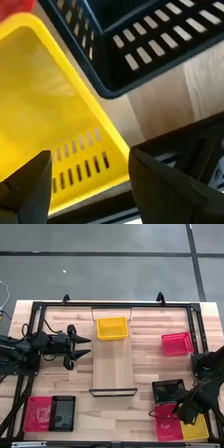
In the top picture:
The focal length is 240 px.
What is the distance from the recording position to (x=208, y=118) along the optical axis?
21.0 centimetres

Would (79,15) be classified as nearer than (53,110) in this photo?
Yes

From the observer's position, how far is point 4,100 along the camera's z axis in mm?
165

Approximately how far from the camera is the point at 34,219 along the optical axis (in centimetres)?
6.8

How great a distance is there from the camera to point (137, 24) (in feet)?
0.523

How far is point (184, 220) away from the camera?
0.068 m

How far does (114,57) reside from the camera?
0.163 m

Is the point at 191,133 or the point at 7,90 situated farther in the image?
the point at 191,133

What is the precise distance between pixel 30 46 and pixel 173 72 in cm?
10.2

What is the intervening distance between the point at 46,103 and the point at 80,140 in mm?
41

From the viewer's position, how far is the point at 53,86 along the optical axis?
0.547 feet

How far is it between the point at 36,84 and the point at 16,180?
4.15 inches

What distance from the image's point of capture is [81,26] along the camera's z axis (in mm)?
141

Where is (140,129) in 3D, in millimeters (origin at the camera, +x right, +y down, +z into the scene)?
(23, 14, 206)

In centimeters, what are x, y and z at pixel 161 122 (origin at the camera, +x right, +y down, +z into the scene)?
(3.9, 0.9, 20.6)

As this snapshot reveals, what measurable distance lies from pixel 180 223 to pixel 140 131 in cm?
14.0

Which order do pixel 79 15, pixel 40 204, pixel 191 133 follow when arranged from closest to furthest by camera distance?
1. pixel 40 204
2. pixel 79 15
3. pixel 191 133

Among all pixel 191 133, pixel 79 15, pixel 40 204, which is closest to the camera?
pixel 40 204

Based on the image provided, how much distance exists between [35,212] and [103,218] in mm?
177

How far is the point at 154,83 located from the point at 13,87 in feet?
0.333

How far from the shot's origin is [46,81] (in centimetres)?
16.3

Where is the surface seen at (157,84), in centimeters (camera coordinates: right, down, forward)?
(3.2, -2.0, 18.5)
